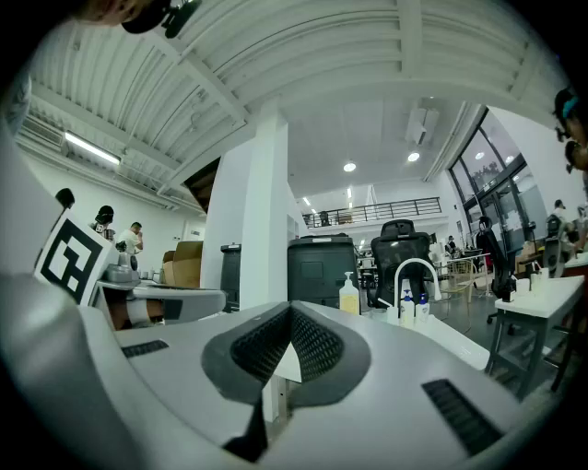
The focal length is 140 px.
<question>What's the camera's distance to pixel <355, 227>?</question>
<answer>5578 mm</answer>
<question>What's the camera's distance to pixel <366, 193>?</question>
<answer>5552 mm</answer>
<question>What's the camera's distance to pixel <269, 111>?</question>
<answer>1118 mm</answer>
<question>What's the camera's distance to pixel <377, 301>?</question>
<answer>1024 mm</answer>
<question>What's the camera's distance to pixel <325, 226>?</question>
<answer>6099 mm</answer>
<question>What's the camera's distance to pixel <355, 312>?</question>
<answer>598 mm</answer>
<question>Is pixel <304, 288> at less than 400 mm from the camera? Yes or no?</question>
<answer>No</answer>
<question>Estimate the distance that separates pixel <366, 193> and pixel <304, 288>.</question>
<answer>5979 mm</answer>
